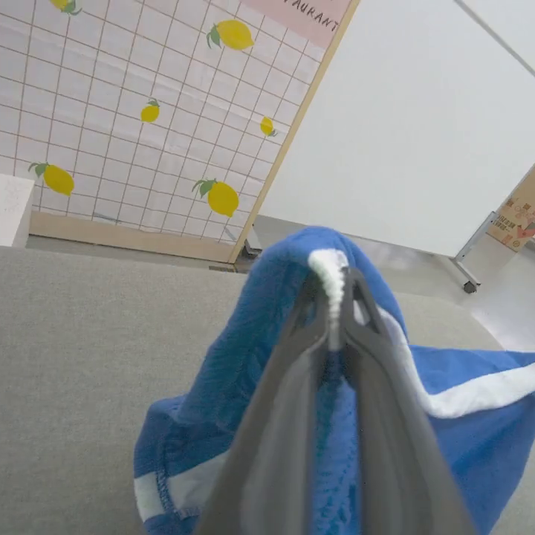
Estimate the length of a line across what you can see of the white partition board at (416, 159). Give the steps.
Physical size ~ 75.3 cm
Opposite edges: (377, 239), (481, 28)
Size in pixels = sqrt((481 - 377)**2 + (239 - 28)**2) = 235 px
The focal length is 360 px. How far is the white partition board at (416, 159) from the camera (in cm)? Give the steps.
Depth = focal length * physical size / size in pixels = 360 * 75.3 / 235 = 115.4 cm
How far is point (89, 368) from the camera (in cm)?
26.7
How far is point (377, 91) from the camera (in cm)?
101.6
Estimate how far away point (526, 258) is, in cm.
288.8
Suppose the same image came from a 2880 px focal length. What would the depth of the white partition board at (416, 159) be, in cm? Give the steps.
Depth = focal length * physical size / size in pixels = 2880 * 75.3 / 235 = 922.8 cm
